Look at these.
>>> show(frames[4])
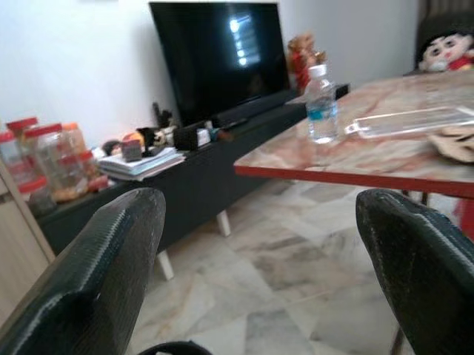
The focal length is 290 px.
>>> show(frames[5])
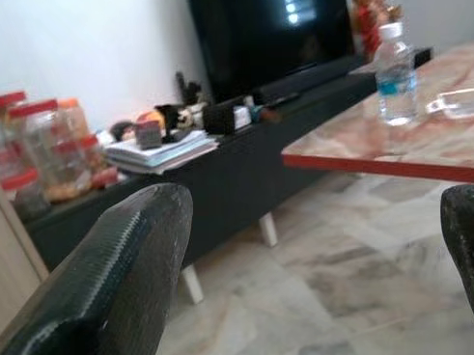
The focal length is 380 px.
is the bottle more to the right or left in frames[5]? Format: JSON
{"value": "right"}
